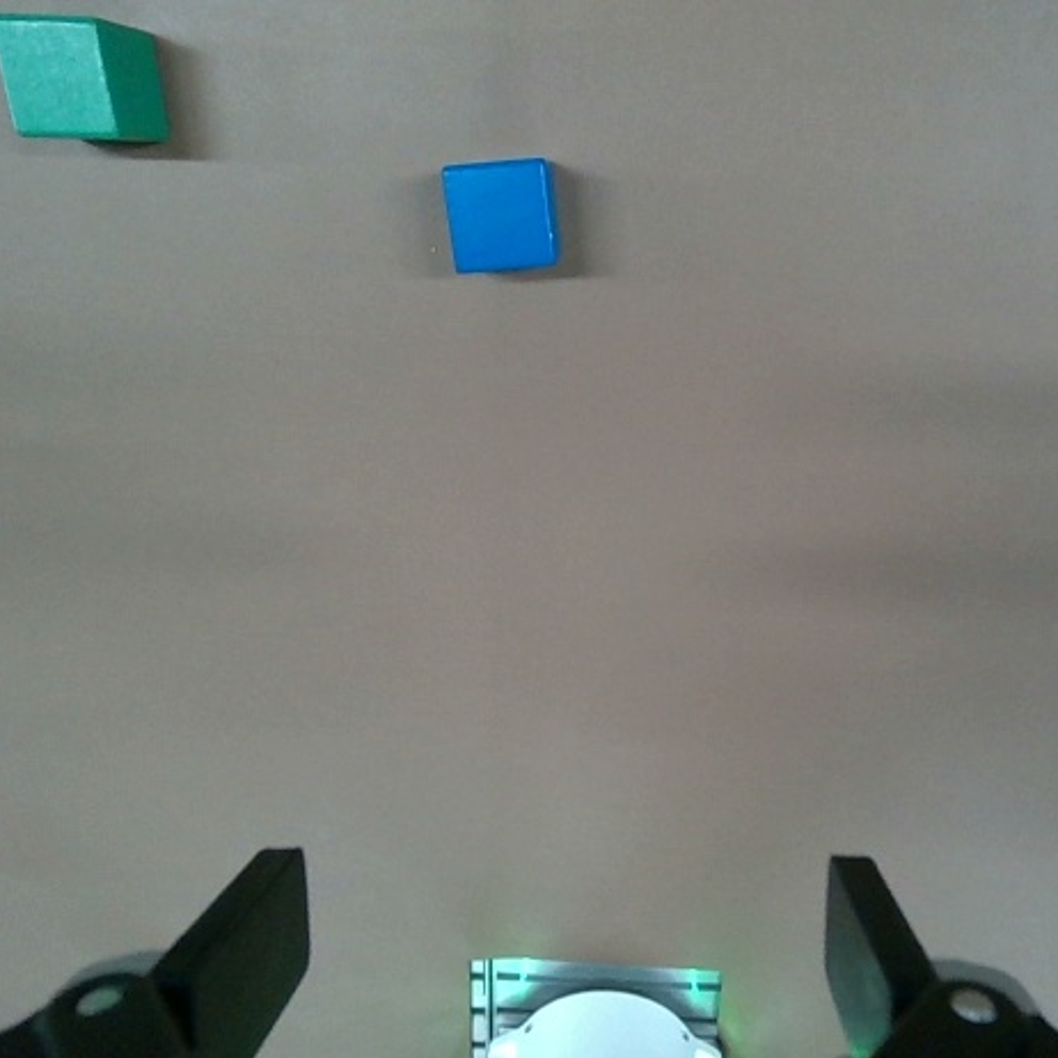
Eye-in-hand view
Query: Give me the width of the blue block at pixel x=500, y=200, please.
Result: 51 millimetres
